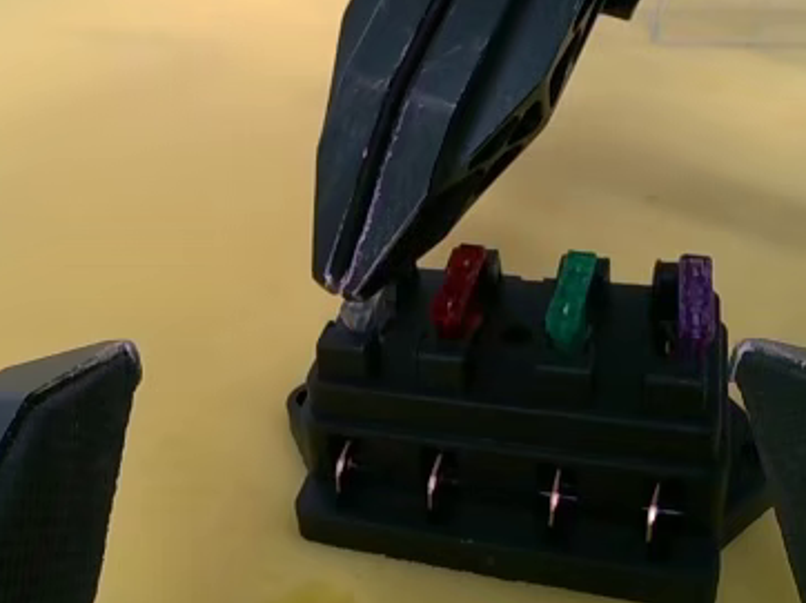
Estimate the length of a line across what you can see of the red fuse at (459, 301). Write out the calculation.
Real size ≈ 1.6 cm
Opposite edges: (448, 340), (476, 246)
Apparent size = sqrt((476 - 448)^2 + (340 - 246)^2) = 98 px
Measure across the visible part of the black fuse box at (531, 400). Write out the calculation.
Real size ≈ 4.6 cm
Opposite edges: (522, 580), (537, 282)
Apparent size = sqrt((537 - 522)^2 + (580 - 282)^2) = 298 px
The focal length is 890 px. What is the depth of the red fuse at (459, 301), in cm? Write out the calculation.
Distance = focal length * real size / apparent size = 890 * 1.6 / 98 = 14.5 cm
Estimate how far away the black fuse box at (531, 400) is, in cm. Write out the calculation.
Distance = focal length * real size / apparent size = 890 * 4.6 / 298 = 13.7 cm
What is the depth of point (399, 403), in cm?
13.9
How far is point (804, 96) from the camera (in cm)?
26.9
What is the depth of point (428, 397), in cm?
13.7
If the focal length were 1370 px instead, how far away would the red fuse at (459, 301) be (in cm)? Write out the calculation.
Distance = focal length * real size / apparent size = 1370 * 1.6 / 98 = 22.4 cm
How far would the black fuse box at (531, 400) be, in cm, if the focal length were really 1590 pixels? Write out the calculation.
Distance = focal length * real size / apparent size = 1590 * 4.6 / 298 = 24.5 cm
